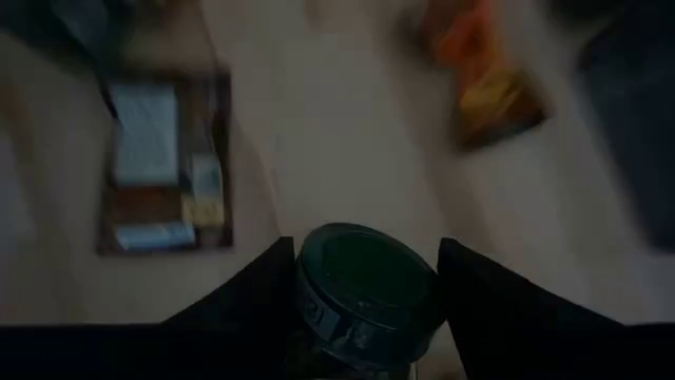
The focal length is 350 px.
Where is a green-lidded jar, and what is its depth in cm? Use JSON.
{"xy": [369, 305], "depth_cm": 8.4}
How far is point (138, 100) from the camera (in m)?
0.214
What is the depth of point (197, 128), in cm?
22.2
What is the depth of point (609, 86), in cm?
25.6
